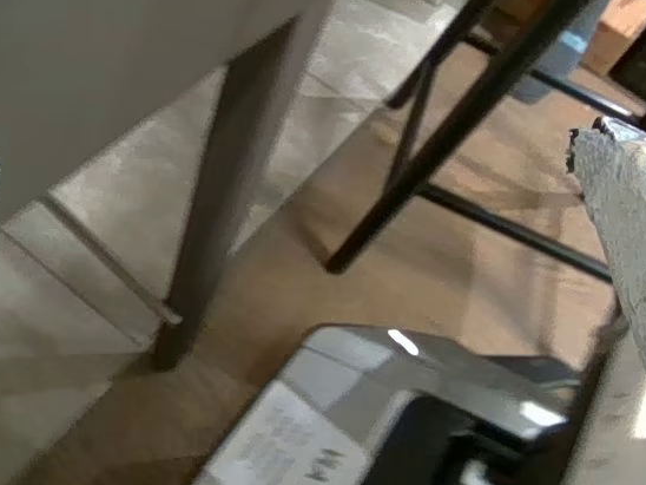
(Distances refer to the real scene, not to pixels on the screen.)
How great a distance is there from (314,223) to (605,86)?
0.782 metres

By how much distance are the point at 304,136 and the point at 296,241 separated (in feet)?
0.742

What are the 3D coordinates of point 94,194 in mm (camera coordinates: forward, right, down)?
(1013, -313, -66)

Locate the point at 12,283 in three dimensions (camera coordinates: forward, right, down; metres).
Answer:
(0.882, -0.373, 0.050)

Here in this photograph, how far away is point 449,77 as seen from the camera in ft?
4.959

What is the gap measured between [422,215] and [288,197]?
0.749 feet

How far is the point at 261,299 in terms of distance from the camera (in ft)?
3.318

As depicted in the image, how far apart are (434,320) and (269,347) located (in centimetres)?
26.3

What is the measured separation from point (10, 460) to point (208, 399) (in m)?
0.230

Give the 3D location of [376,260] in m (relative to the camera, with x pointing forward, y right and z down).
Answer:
(1.138, 0.073, 0.024)

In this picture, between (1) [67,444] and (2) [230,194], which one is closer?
(2) [230,194]

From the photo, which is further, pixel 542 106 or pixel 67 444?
pixel 542 106

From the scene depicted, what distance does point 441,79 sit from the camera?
1485 millimetres

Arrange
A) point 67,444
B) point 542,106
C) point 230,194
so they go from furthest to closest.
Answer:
point 542,106 > point 67,444 > point 230,194

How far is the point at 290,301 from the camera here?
1.028 metres

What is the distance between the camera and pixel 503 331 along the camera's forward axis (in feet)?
3.762

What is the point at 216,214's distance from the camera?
2.038ft

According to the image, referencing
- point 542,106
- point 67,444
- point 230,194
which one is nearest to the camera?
point 230,194

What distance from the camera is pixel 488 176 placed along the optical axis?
1.365 metres

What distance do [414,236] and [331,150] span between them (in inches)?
7.61

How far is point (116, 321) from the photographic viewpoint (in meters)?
0.905

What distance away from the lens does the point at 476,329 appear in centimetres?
112.7
